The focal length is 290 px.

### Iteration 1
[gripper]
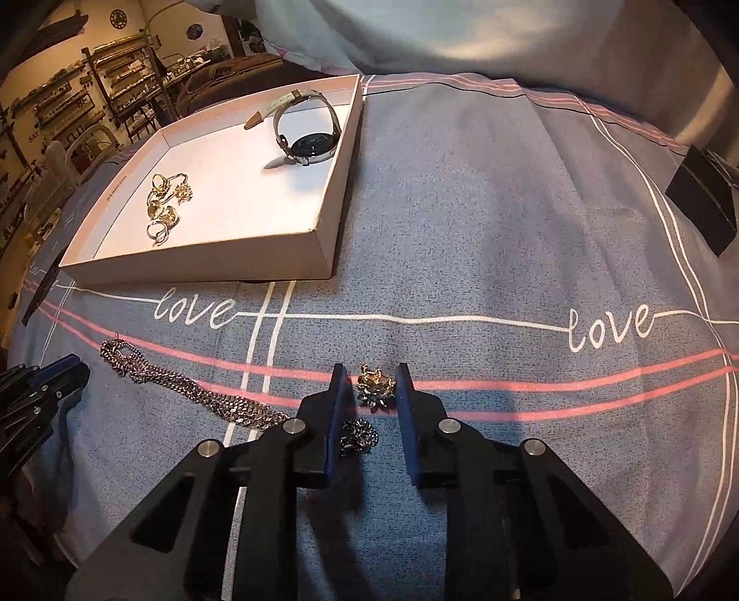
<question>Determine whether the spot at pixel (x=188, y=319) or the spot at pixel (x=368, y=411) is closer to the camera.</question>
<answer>the spot at pixel (x=368, y=411)</answer>
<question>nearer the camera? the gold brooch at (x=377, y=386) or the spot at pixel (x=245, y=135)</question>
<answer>the gold brooch at (x=377, y=386)</answer>

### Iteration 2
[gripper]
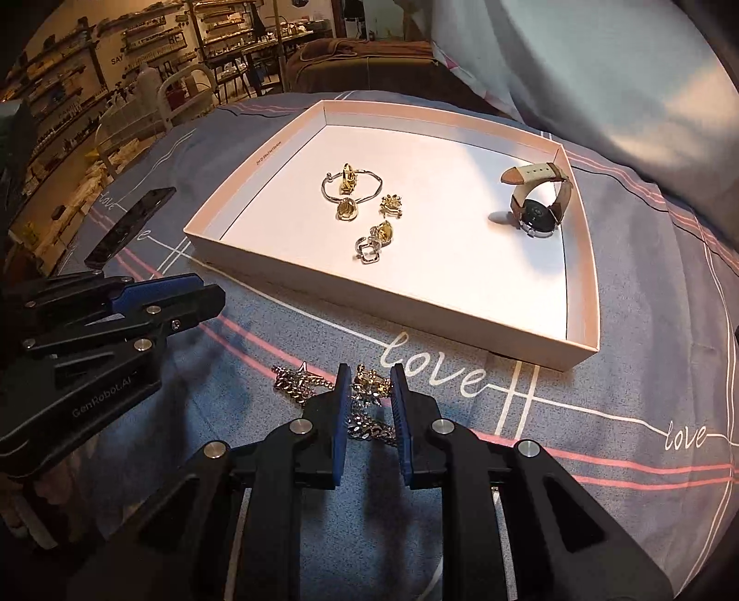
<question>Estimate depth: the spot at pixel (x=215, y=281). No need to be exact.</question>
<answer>roughly 21 cm</answer>
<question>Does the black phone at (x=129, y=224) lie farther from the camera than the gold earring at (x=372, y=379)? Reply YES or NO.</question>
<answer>YES</answer>
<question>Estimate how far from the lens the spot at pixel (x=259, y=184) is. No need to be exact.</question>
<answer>roughly 25 cm</answer>
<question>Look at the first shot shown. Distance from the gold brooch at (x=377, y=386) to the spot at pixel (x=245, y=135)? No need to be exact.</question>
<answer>roughly 30 cm</answer>
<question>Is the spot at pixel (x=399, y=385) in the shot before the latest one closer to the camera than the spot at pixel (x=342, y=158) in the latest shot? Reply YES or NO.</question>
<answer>YES</answer>
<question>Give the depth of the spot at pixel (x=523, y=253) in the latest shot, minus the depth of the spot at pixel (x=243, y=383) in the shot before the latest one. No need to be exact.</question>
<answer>7 cm</answer>
